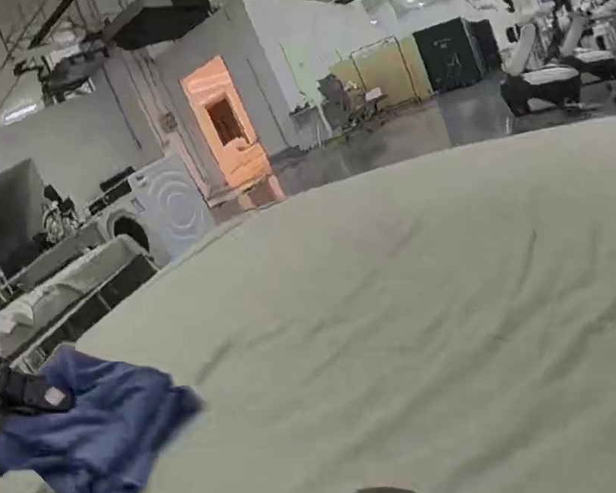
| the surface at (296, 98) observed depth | 7.21 meters |
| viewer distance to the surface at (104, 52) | 7.00 meters |
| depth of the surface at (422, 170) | 0.96 meters |
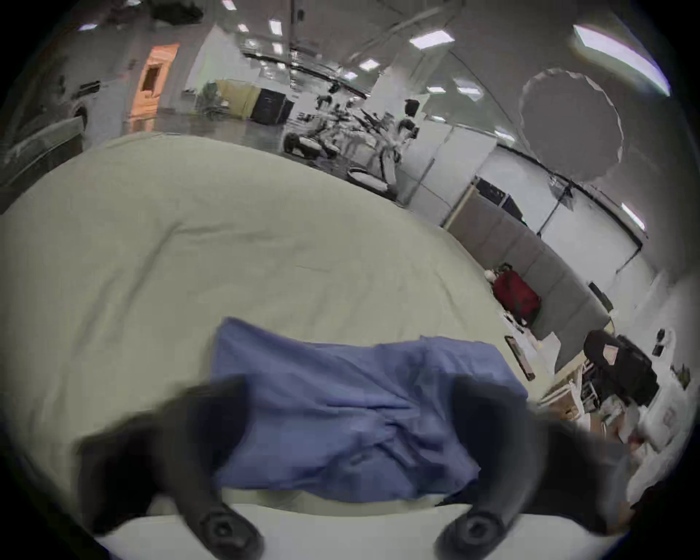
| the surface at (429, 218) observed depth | 2.93 meters |
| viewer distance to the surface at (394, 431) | 0.13 meters |
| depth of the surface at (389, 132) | 2.05 meters |
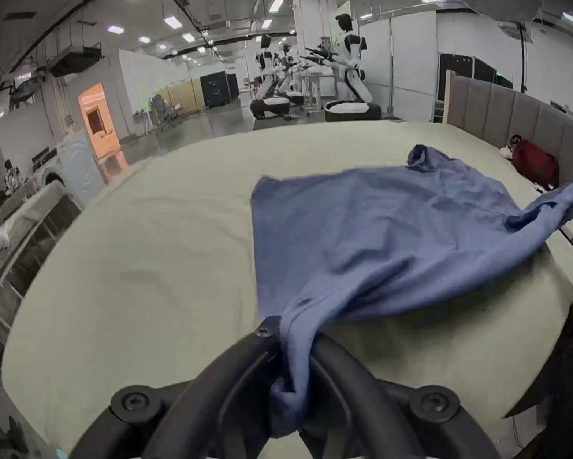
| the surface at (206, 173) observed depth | 0.60 meters |
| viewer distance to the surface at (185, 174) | 0.62 meters |
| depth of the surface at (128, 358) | 0.19 meters |
